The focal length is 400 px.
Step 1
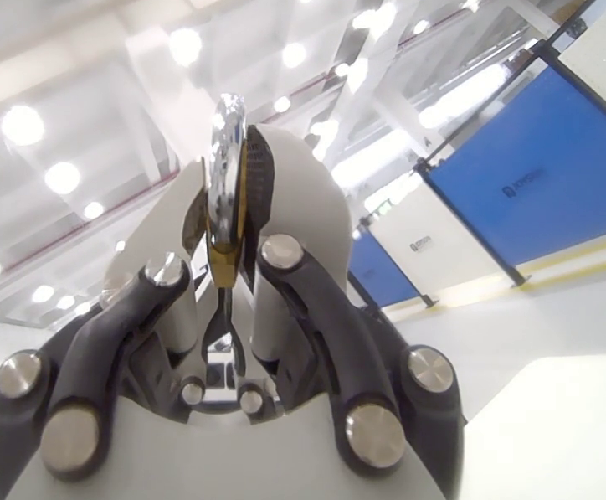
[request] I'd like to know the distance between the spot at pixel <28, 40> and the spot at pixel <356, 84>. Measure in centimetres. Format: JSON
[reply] {"value_cm": 377}
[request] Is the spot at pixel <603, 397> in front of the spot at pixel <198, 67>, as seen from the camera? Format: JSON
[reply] {"value": true}
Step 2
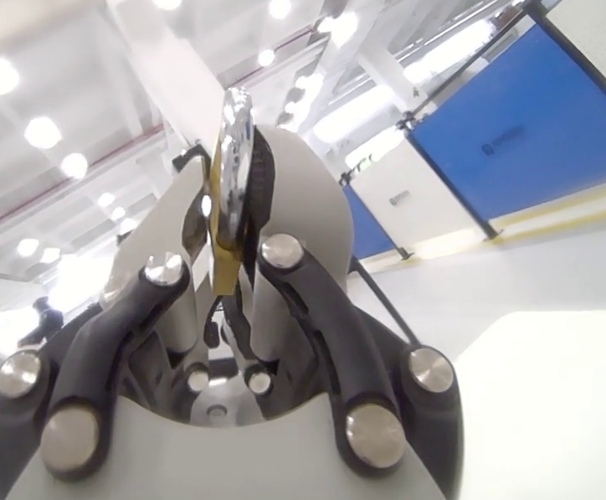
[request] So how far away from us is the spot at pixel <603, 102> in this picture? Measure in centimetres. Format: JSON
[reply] {"value_cm": 224}
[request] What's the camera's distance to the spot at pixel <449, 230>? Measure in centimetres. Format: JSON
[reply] {"value_cm": 389}
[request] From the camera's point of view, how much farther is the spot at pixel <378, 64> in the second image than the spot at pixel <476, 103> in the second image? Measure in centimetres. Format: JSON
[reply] {"value_cm": 232}
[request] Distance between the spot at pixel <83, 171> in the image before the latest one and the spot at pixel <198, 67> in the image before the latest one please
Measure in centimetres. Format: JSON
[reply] {"value_cm": 156}
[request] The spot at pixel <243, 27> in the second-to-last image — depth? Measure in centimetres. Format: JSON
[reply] {"value_cm": 322}
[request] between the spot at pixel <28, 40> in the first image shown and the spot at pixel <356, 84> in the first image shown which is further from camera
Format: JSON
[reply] {"value": "spot at pixel <356, 84> in the first image shown"}
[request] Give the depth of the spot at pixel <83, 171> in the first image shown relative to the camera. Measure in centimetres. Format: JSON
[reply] {"value_cm": 364}
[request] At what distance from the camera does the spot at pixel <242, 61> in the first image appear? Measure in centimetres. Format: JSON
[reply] {"value_cm": 364}
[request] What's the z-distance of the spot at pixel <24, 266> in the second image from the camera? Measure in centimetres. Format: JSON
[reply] {"value_cm": 539}
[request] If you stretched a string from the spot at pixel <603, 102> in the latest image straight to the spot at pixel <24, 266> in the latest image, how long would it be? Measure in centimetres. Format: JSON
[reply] {"value_cm": 654}
